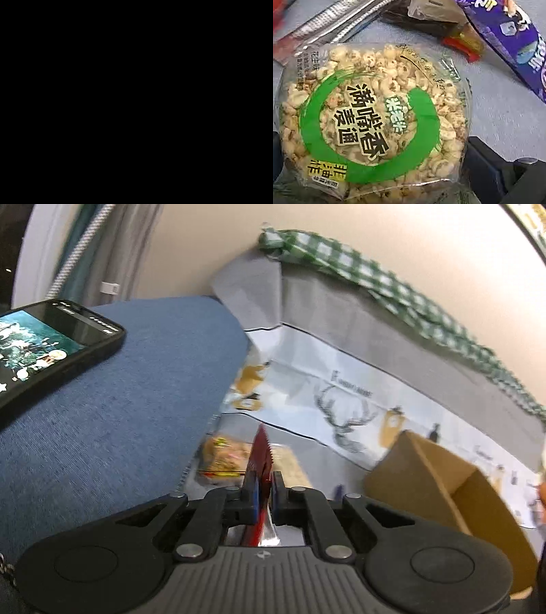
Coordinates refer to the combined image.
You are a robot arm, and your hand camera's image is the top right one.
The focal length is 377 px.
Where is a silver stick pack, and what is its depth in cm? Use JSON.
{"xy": [351, 10], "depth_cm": 28.4}
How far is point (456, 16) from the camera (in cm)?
24.0
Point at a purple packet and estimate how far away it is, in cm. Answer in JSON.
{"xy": [506, 28], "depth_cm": 20.0}
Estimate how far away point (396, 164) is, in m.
0.116
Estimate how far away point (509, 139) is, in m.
0.205
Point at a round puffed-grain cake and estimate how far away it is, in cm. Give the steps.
Location: (373, 126)
Edges: (278, 128), (469, 128)
Size in pixels = 469 - 278 = 191 px
Physical size ≈ 6.7 cm
Depth = focal length × physical size / size in pixels = 377 × 6.7 / 191 = 13.2 cm
